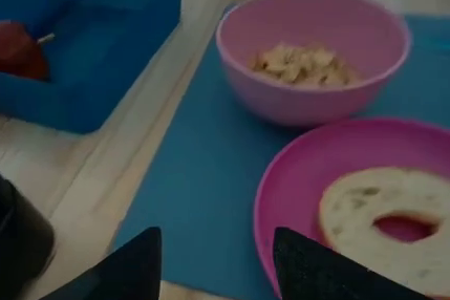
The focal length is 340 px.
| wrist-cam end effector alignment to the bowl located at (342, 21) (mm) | 129 right, 93 up |
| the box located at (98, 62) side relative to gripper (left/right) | left |
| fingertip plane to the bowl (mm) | 251 |
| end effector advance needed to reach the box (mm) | 223 |
